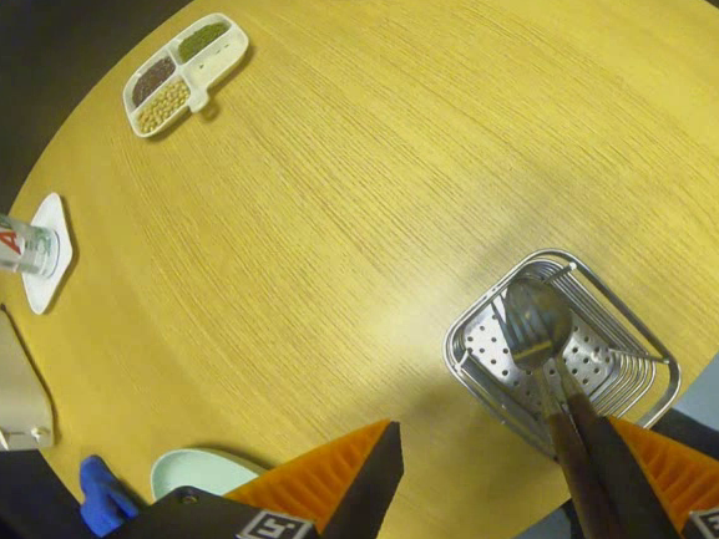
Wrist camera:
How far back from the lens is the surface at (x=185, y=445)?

Its depth is about 30.6 cm.

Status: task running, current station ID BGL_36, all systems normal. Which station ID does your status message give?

BGL_36

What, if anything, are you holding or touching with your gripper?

Possibly the utensil handles

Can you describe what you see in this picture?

A wooden table holds a metal wire basket with a fork and another utensil over it, a white divided tray of beans and grains, a clear container on a white coaster and a pale green dish, with orange-padded gripper fingers in front.

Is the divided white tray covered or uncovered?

Uncovered

